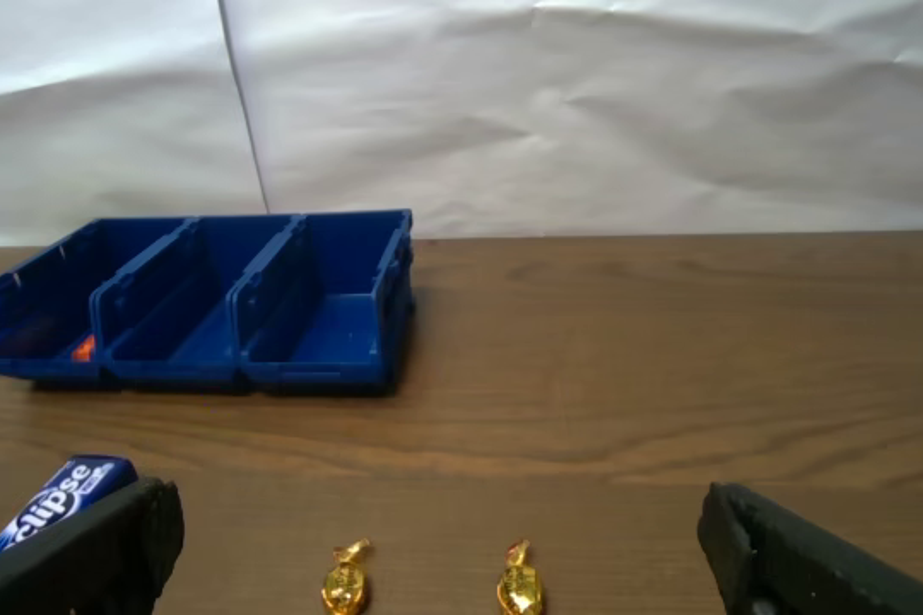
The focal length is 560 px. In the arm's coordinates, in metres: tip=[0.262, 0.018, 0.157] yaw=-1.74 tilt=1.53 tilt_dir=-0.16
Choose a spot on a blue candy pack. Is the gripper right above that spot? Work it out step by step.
Blue candy pack: at (94, 475)
Spot straight below the gripper: below the picture
Gap right in the picture: about -0.207 m
Gap up in the picture: about 0.141 m
Picture right, in the arm's axes = (cos(yaw), sin(yaw)) = (cos(-1.74), sin(-1.74)) = (-0.168, -0.986)
Picture up, in the arm's axes = (-sin(yaw), cos(yaw)) = (0.986, -0.168)
Move = gap right * picture right + gap up * picture up = -0.207 * (-0.168, -0.986) + 0.141 * (0.986, -0.168) = (0.174, 0.180) m
Goal = tip + move = (0.262, 0.018) + (0.174, 0.180) = (0.436, 0.198) m
Length of the move = sqrt(0.174^2 + 0.180^2) = 0.250 m
Lined up (within 0.02 m)? 0.250 >= 0.02, so no
